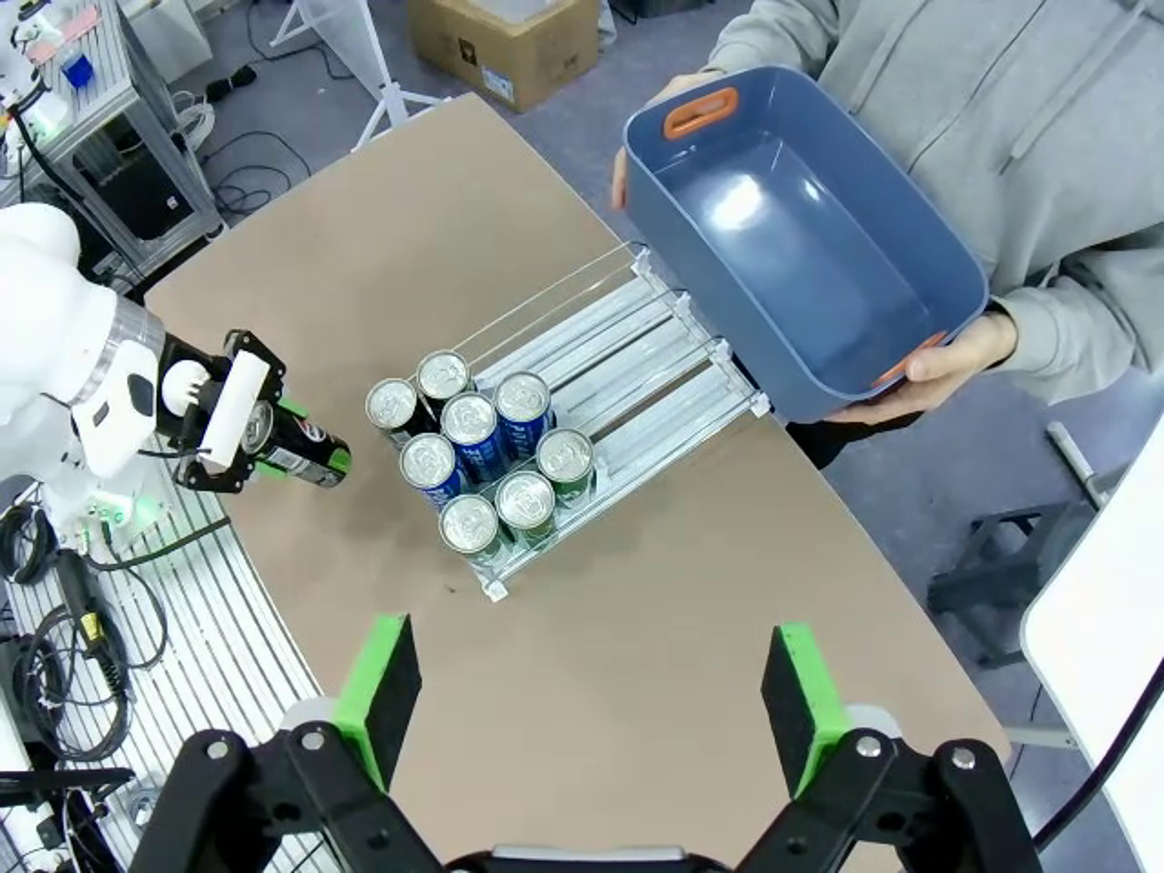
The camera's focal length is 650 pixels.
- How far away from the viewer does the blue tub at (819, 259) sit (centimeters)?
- The depth is 54.9 cm.
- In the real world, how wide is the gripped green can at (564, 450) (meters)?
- Around 0.048 m, I'd say.
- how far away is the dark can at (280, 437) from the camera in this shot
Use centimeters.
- Roughly 52.5 cm from the viewpoint.
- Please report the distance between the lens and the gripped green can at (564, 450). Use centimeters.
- It's roughly 57.9 cm from the lens.
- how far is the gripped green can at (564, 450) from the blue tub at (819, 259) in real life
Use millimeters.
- ~290 mm
